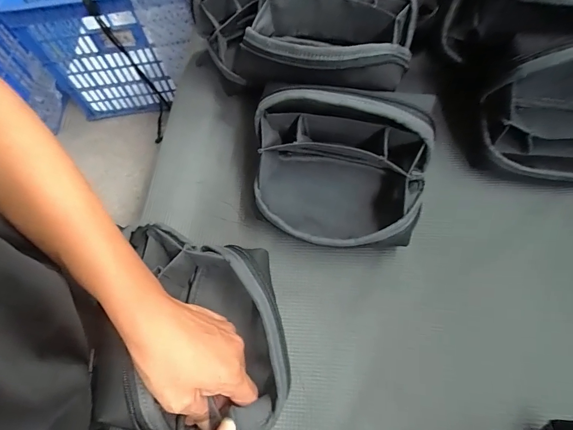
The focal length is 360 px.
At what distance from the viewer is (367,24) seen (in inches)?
14.23

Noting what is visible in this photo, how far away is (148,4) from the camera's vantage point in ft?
3.98

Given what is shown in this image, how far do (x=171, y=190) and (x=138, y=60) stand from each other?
1287 millimetres

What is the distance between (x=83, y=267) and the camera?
0.24 meters

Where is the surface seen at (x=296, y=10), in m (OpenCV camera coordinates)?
(0.011, -0.215, 0.374)

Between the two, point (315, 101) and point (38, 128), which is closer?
point (38, 128)

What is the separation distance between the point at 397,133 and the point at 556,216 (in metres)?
0.21

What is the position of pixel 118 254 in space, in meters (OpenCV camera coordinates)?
(-0.118, 0.028, 0.249)

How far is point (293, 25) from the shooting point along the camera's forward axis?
1.266ft

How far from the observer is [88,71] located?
4.824ft

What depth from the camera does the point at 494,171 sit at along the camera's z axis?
15.39 inches

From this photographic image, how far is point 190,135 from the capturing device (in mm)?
459

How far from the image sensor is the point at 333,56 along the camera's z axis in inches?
12.13

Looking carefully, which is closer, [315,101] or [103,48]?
[315,101]

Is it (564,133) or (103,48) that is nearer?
(564,133)

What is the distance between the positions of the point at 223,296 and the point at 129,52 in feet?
4.64

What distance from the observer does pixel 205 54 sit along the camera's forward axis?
19.74 inches

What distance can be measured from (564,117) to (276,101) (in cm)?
28.3

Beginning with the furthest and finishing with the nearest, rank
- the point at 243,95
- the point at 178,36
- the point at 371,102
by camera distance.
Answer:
1. the point at 178,36
2. the point at 243,95
3. the point at 371,102

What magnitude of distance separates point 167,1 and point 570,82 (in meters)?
1.25

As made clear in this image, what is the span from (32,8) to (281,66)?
1.42m

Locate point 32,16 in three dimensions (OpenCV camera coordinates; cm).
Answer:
(-91.9, -71.5, 128.4)

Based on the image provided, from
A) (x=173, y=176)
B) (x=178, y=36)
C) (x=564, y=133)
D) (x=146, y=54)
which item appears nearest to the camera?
(x=564, y=133)
